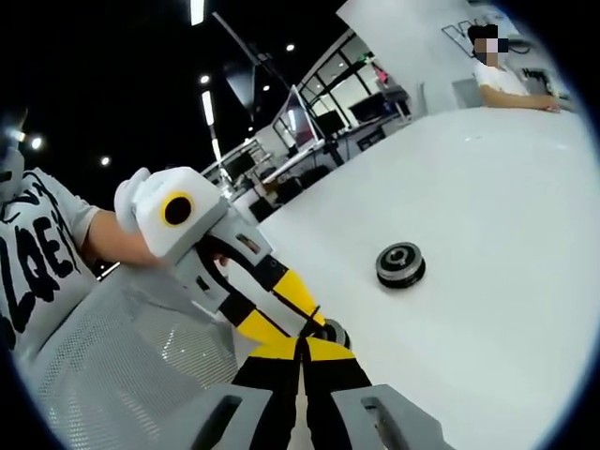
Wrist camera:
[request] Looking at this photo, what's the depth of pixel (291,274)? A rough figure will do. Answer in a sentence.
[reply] It's about 15 centimetres away.
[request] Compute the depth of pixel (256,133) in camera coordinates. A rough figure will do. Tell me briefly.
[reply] About 419 centimetres from the camera.
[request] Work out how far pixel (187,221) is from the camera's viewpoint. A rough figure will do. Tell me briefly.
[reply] 13 centimetres from the camera.
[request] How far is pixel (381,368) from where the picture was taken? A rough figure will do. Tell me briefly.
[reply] About 10 centimetres from the camera.
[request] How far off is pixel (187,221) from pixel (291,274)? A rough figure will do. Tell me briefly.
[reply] Around 9 centimetres.
